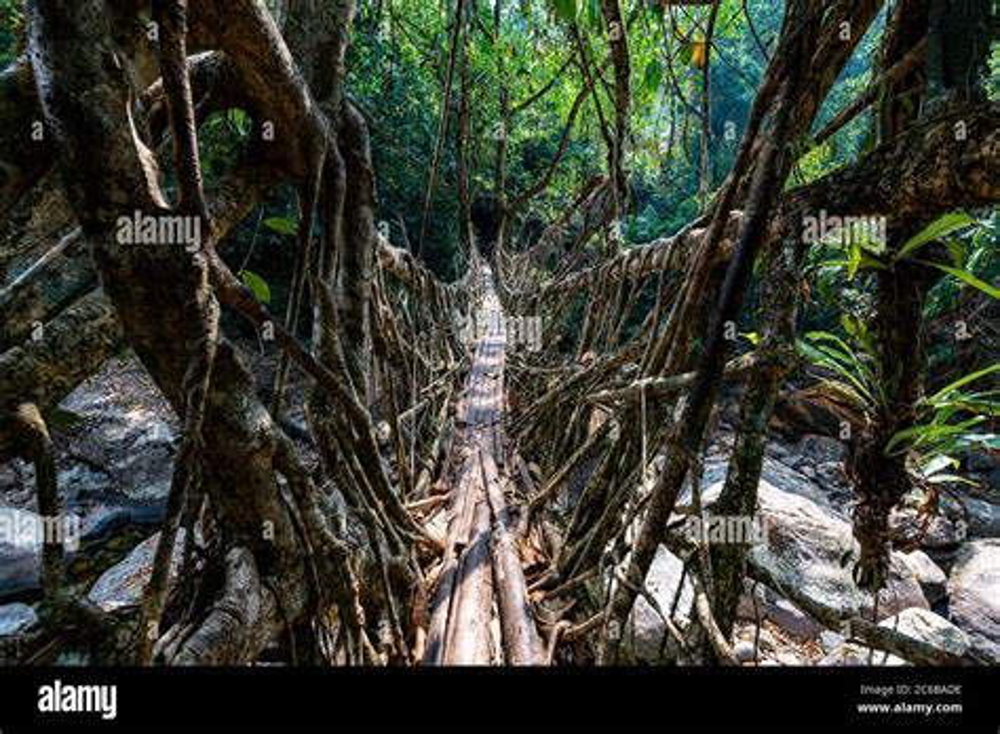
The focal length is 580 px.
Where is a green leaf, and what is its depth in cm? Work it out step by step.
Pixel: (935, 233)
Endpoints: (897, 254), (969, 216)
Span in pixels = sqrt((969 - 897)^2 + (254 - 216)^2) = 81 px
Physical span ≈ 31.9 cm
Distance from the camera = focal length * physical span / span in pixels = 580 * 31.9 / 81 = 228.4 cm
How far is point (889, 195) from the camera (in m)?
2.29
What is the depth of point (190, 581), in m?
2.70
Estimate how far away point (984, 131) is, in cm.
200.9
